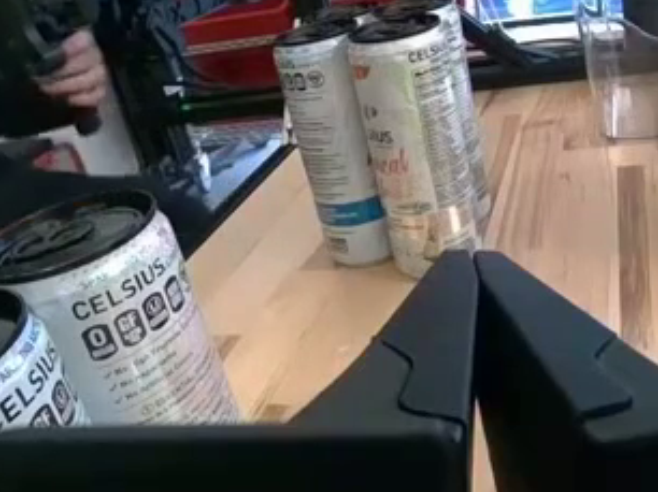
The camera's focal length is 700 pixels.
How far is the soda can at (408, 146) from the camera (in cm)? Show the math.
Real size ≈ 5.5 cm
Endpoints: (371, 154), (463, 136)
Size in the image = √((463 - 371)² + (154 - 136)²) = 94 px
Depth = focal length × real size / size in the image = 700 × 5.5 / 94 = 41.0 cm
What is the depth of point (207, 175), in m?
0.709
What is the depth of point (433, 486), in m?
0.034
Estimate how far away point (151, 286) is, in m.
0.212
